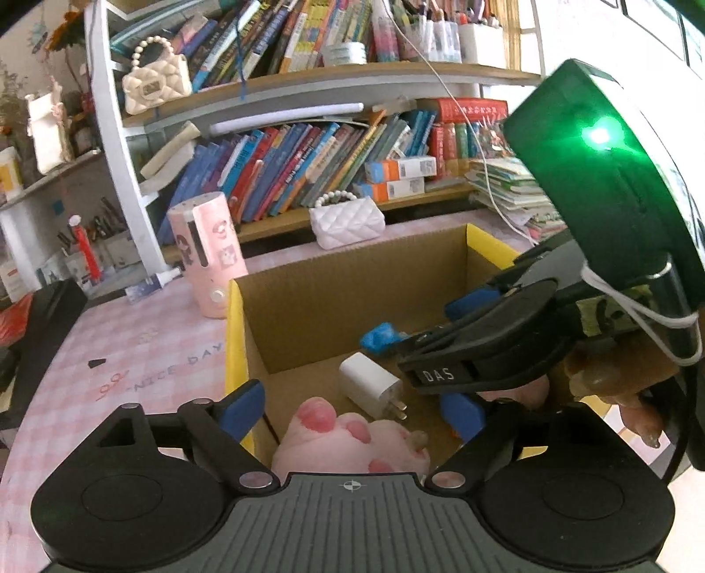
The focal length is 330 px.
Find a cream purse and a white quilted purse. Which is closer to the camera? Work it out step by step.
Cream purse: pixel (156, 84), depth ≈ 40.1 cm
White quilted purse: pixel (345, 221), depth ≈ 57.3 cm
Depths: 40.1 < 57.3
Answer: cream purse
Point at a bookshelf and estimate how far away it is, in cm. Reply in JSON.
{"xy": [308, 176], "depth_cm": 65.9}
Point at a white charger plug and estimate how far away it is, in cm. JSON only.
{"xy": [370, 388], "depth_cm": 26.1}
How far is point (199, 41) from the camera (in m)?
0.433
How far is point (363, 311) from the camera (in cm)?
33.3
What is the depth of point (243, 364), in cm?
20.9
